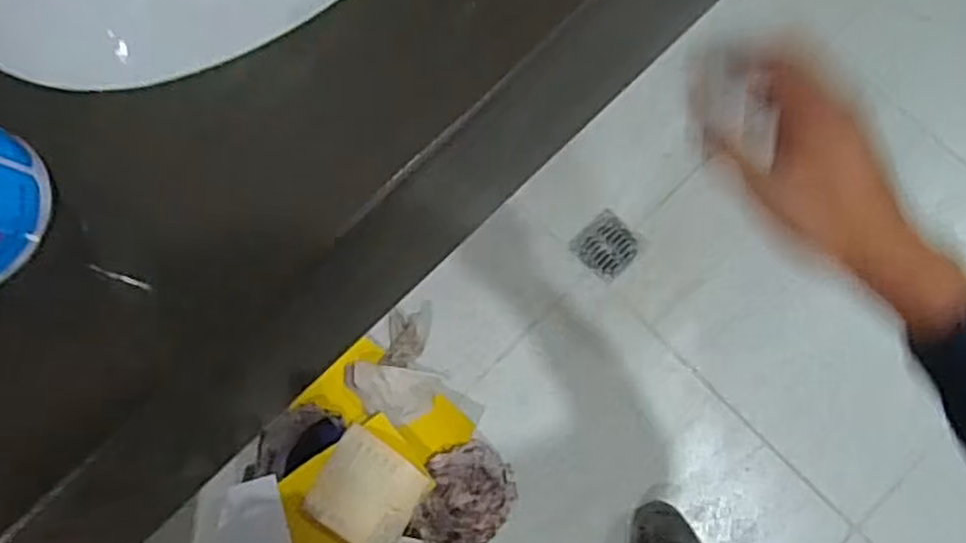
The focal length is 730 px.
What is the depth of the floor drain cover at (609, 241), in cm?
129.2
